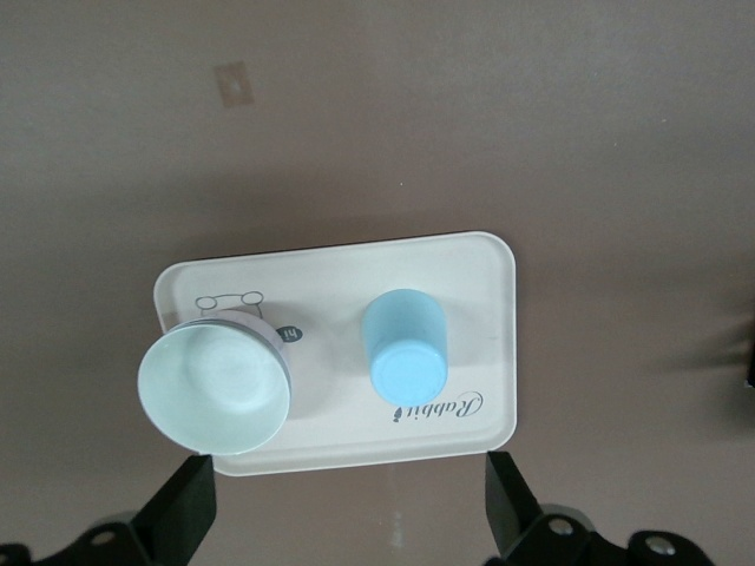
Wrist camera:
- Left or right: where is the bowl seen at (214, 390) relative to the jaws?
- Left.
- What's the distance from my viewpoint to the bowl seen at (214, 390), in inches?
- 16.0 in.
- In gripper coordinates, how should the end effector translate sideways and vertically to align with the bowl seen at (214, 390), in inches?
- Left: 5.5 in and down: 2.0 in.
